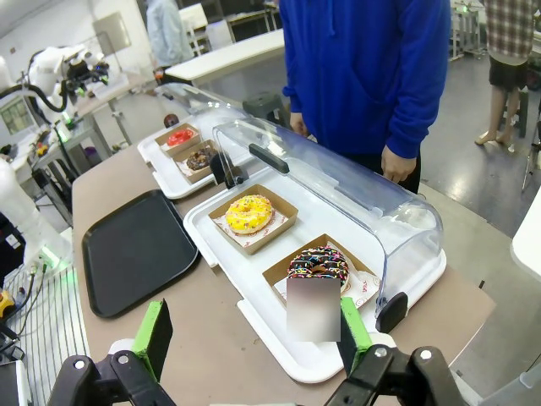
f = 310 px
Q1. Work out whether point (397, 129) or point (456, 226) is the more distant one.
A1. point (456, 226)

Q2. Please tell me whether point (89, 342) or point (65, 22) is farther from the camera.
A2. point (65, 22)

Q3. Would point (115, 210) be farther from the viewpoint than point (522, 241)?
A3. yes

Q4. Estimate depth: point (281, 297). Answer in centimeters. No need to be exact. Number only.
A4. 45

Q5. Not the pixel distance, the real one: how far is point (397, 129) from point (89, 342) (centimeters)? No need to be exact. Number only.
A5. 75

